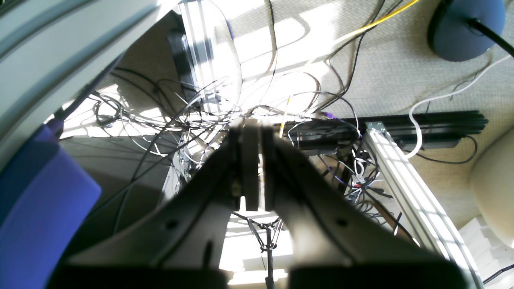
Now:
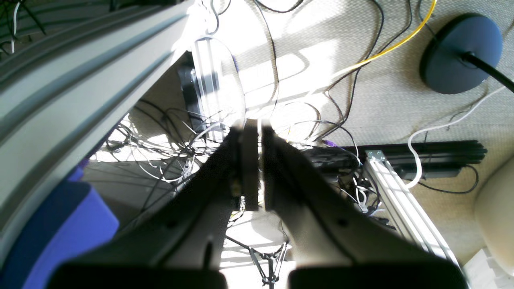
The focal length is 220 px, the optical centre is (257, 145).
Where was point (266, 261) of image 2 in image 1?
[264, 230]
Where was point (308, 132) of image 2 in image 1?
[307, 104]
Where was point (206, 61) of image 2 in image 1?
[198, 26]
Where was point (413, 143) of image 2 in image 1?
[414, 114]
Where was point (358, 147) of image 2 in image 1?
[358, 118]
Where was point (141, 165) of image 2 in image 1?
[135, 140]
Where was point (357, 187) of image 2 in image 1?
[355, 159]
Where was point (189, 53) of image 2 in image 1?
[178, 16]
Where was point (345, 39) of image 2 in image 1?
[350, 1]
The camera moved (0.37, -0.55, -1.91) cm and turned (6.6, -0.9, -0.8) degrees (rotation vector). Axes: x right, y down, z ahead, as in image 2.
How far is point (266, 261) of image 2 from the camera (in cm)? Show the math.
In image 1: (264, 230)
Lens distortion: small
Corrected for the turn = (264, 230) rotated by (-6.6, 0.9, 0.8) degrees = (266, 261)
Disparity in x = 266 − 266 = 0 px, too small to triangulate
Estimated depth ≈ 121.5 cm
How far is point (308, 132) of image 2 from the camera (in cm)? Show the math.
In image 1: (307, 104)
Lens distortion: small
Corrected for the turn = (307, 104) rotated by (-6.6, 0.9, 0.8) degrees = (310, 130)
Disparity in x = 310 − 308 = 2 px, too small to triangulate
Estimated depth ≈ 75.6 cm
